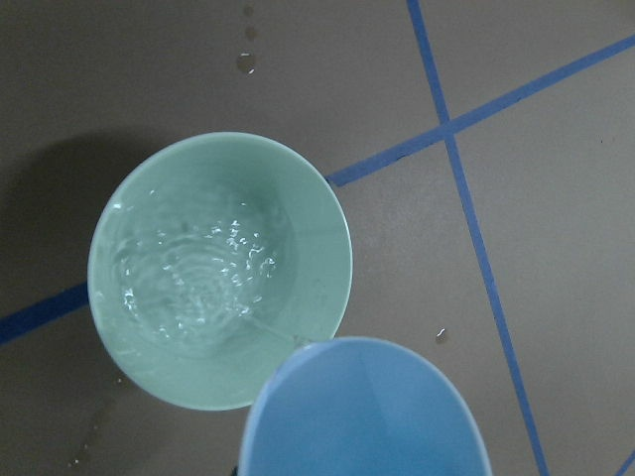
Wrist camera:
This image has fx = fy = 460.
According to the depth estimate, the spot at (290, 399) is 15 centimetres from the camera.
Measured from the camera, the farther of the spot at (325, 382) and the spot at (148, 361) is the spot at (148, 361).
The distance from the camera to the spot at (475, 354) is 34 centimetres.
